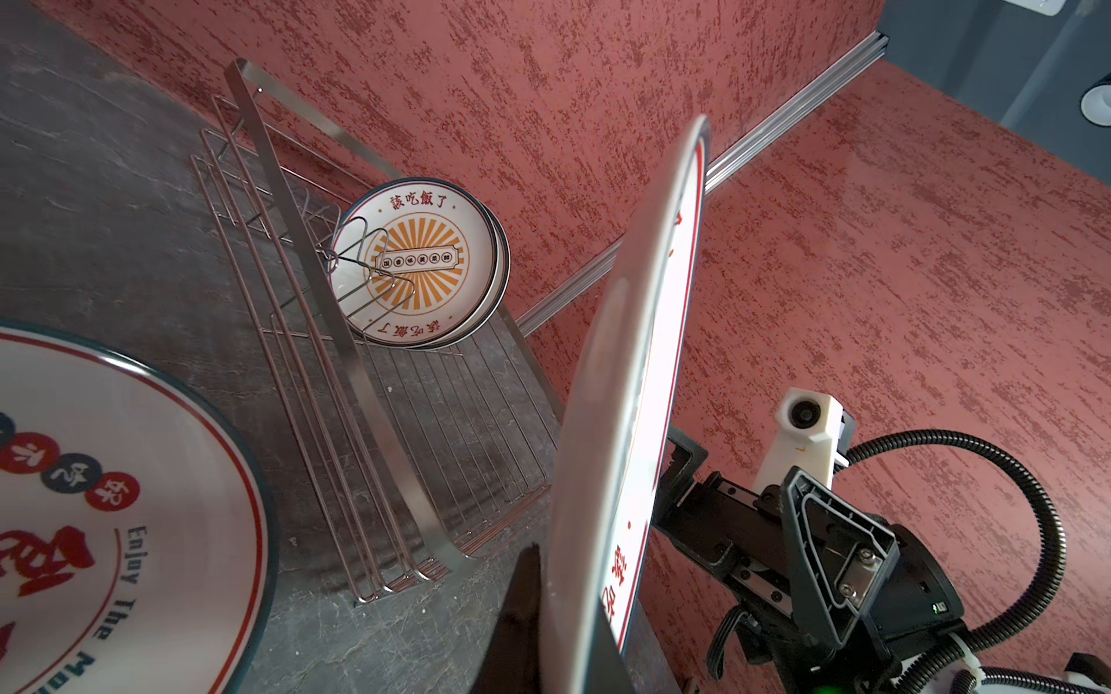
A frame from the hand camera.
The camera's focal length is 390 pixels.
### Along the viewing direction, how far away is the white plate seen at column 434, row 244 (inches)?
Approx. 16.6 in

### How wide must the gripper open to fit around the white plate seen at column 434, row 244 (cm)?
Approx. 16.6 cm

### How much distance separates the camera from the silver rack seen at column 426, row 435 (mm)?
Approx. 427 mm

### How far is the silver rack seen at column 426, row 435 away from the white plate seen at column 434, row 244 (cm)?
Approx. 19.4 cm

